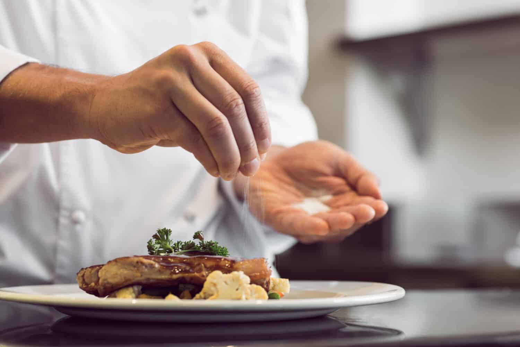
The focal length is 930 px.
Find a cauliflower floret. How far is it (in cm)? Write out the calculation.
Pixel: (230, 287)
Endpoints: (203, 286), (265, 290)
Span in the image = √((265 - 203)² + (290 - 286)²) = 62 px
Actual span ≈ 4.2 cm
Depth = focal length · actual span / span in the image = 930 · 4.2 / 62 = 63.0 cm
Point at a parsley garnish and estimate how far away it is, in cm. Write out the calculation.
Pixel: (183, 246)
Endpoints: (148, 242), (226, 248)
Span in the image = √((226 - 148)² + (248 - 242)²) = 78 px
Actual span ≈ 6.1 cm
Depth = focal length · actual span / span in the image = 930 · 6.1 / 78 = 72.7 cm
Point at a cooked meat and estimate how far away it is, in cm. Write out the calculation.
Pixel: (165, 272)
Endpoints: (76, 277), (268, 266)
Span in the image = √((268 - 76)² + (277 - 266)²) = 192 px
Actual span ≈ 13.6 cm
Depth = focal length · actual span / span in the image = 930 · 13.6 / 192 = 65.9 cm
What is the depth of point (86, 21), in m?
0.963
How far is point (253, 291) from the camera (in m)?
0.647
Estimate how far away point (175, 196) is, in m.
1.009
